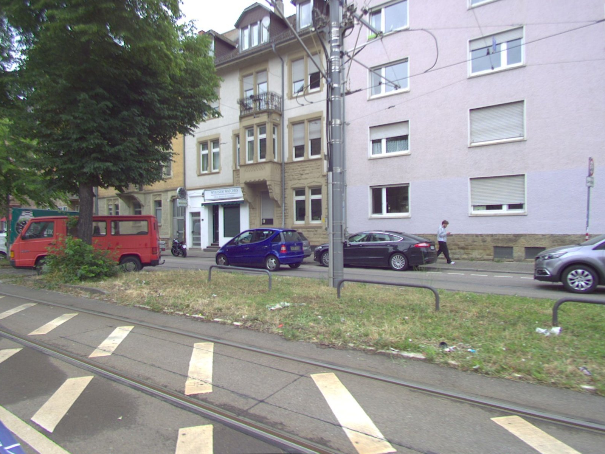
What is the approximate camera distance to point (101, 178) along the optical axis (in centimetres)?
1105

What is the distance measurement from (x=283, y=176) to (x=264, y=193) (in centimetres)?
185

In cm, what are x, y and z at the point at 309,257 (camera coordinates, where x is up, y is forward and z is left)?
(-105, 1356, -24)

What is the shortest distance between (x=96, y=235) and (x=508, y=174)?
15.7 meters

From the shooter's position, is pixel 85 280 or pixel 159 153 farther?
pixel 159 153

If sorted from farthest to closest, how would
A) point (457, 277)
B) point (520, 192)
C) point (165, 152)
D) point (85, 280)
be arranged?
point (520, 192) → point (165, 152) → point (457, 277) → point (85, 280)

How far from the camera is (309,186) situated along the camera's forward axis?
20.9 meters

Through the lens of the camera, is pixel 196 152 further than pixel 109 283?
Yes

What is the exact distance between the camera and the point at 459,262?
16.3 metres

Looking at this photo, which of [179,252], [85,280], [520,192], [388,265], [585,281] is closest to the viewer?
[585,281]

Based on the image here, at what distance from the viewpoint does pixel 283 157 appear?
71.1ft

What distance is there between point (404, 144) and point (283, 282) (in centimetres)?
1131

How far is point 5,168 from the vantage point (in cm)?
1539

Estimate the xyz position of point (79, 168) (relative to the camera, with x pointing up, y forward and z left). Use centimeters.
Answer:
(157, 1019, 623)

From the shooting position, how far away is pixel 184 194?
25.8 metres

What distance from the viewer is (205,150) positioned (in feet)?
85.4

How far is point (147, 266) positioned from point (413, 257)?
934cm

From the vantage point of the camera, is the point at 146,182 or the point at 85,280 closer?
the point at 85,280

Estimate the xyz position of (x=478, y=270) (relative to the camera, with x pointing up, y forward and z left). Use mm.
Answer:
(-1529, 14099, -6360)

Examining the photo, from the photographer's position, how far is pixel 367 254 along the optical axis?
46.8 feet

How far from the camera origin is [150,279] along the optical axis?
383 inches

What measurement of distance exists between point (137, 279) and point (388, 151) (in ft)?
43.8

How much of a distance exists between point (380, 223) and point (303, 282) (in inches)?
382
